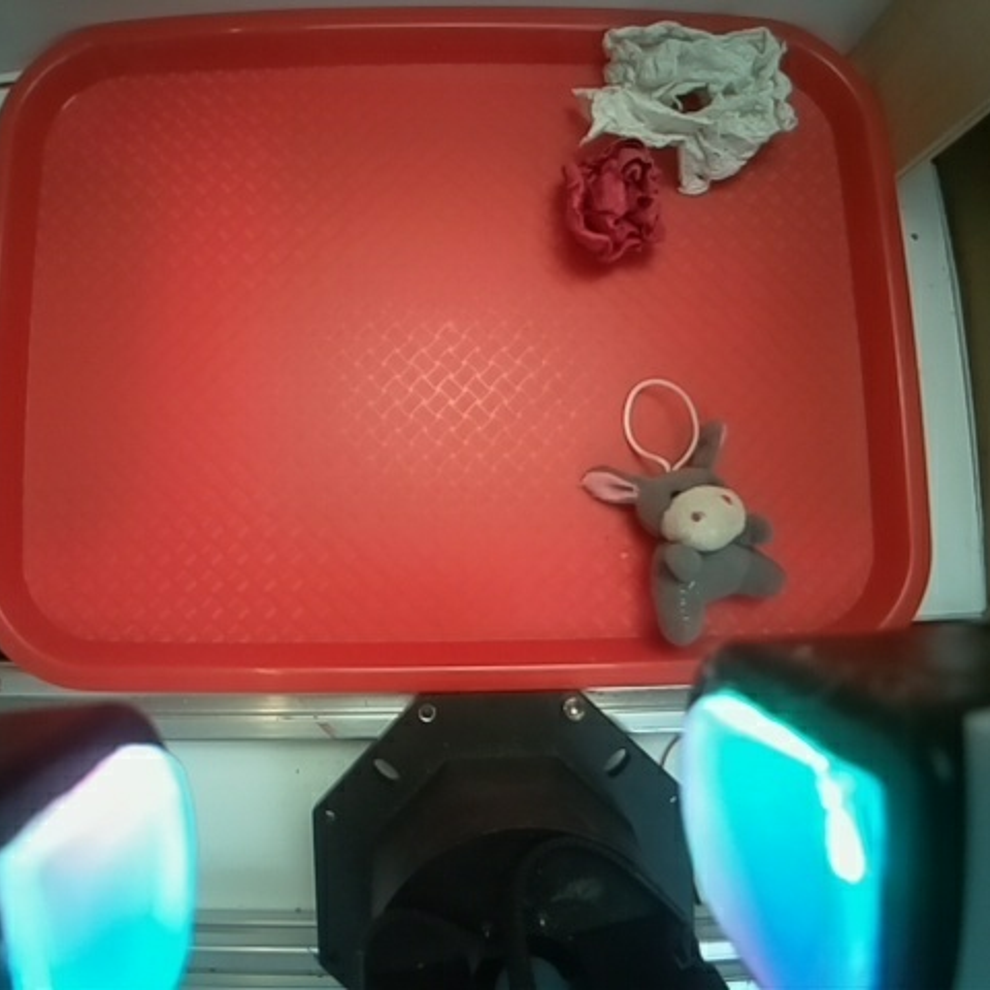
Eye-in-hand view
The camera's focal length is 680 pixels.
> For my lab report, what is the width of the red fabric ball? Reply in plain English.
0.038 meters wide.
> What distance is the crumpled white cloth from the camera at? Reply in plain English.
Estimated at 0.285 meters.
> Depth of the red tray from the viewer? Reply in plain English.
I'd estimate 0.295 meters.
